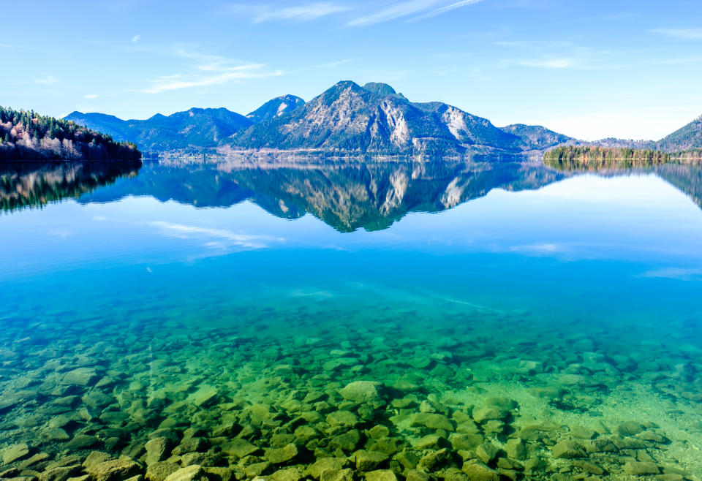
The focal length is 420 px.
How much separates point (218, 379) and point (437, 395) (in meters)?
7.73

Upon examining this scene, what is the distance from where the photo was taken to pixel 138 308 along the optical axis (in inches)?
848

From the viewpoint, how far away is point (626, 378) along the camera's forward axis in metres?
15.0

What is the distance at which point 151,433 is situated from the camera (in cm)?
1184

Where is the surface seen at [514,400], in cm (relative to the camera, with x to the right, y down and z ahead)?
(536, 527, 1366)

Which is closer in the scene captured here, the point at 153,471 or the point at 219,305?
the point at 153,471

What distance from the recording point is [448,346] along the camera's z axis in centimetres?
1741

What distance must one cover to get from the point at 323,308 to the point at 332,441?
10387 millimetres

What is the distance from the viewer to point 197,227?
44.3 m

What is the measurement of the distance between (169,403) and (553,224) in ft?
144

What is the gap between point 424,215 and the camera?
53875mm

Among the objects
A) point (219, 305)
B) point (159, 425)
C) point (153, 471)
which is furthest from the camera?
point (219, 305)

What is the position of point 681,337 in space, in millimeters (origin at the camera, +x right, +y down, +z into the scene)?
(14341, 4209, 18094)

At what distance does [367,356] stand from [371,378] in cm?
162

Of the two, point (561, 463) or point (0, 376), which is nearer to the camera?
point (561, 463)

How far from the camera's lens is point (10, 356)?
53.1 ft

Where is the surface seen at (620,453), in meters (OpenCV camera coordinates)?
(7.21, 5.70, 11.14)

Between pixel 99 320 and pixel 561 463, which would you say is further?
pixel 99 320

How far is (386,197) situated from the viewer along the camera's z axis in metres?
75.7

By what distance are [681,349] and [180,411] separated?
63.2 feet

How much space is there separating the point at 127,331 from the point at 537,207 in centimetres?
5709

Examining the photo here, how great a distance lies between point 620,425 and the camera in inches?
486

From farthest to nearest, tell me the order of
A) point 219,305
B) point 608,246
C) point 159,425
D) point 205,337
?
point 608,246 → point 219,305 → point 205,337 → point 159,425
